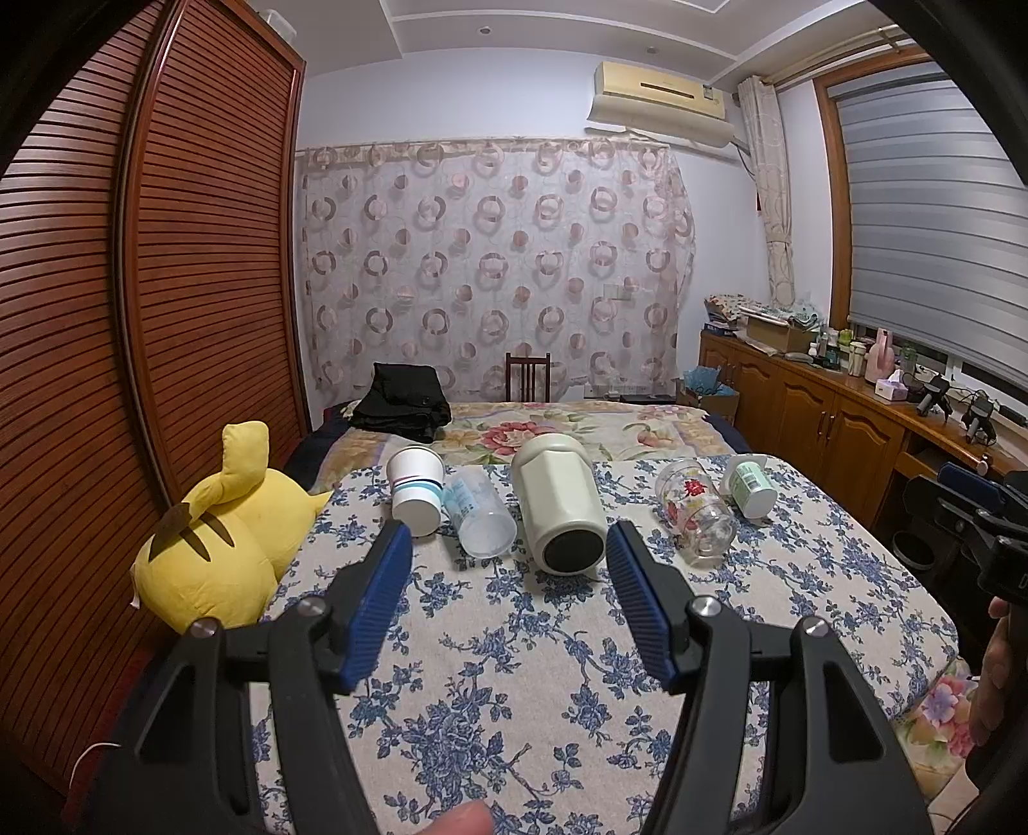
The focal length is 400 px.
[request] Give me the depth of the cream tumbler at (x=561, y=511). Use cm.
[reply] Roughly 32.3 cm.
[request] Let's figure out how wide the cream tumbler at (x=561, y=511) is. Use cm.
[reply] Roughly 7.4 cm.
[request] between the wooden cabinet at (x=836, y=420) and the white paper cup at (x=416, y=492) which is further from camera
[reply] The wooden cabinet.
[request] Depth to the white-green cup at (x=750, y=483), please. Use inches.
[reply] Roughly 15.7 in.
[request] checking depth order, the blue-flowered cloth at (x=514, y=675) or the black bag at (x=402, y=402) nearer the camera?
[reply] The blue-flowered cloth.
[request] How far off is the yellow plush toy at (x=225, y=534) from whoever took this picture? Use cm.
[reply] Roughly 50.0 cm.
